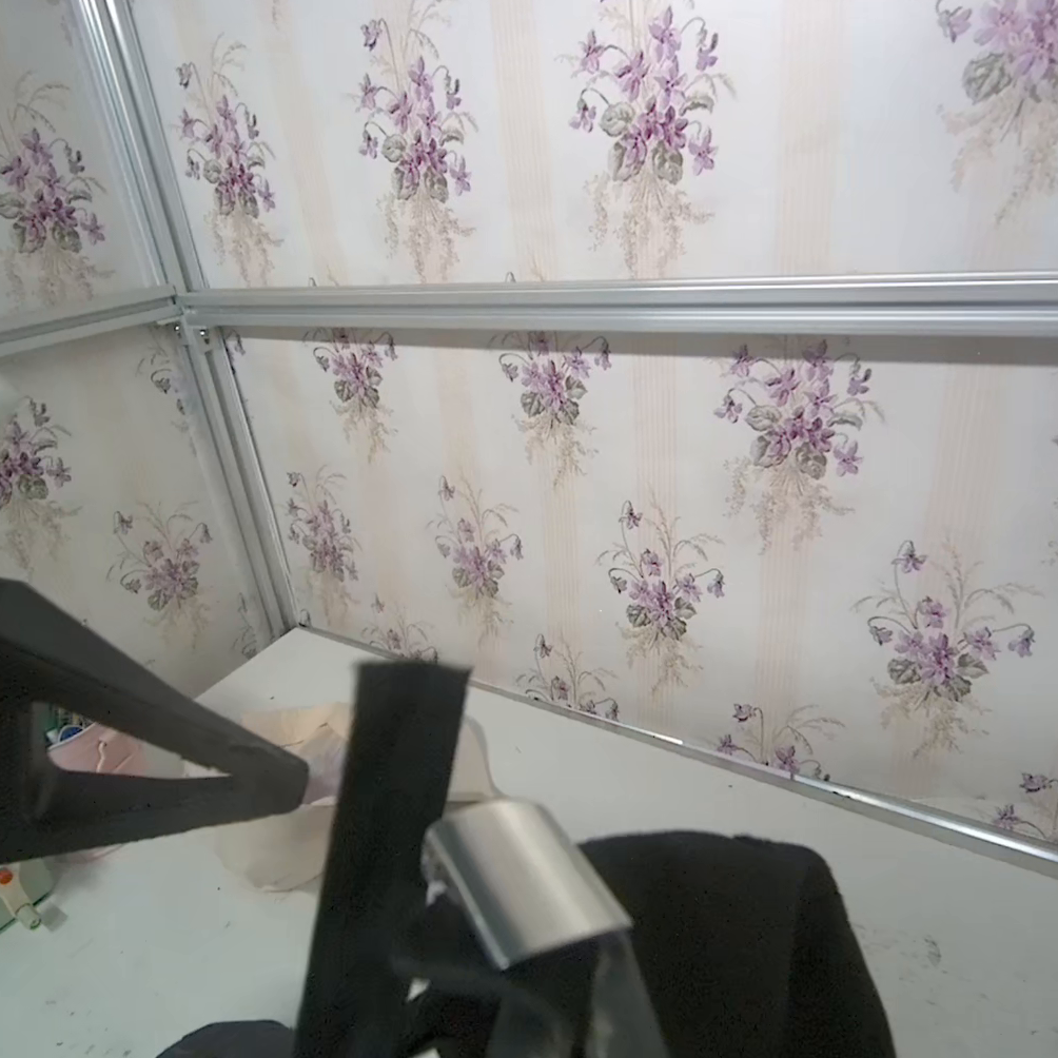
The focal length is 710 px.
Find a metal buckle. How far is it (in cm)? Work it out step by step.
Pixel: (521, 886)
Edges: (469, 802), (565, 946)
Apparent size = √((565 - 469)² + (946 - 802)²) = 173 px
Real size ≈ 2.2 cm
Depth = focal length × real size / apparent size = 710 × 2.2 / 173 = 9.0 cm
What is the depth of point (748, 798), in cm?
61.6
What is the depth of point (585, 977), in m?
0.08
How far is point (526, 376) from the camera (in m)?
0.65
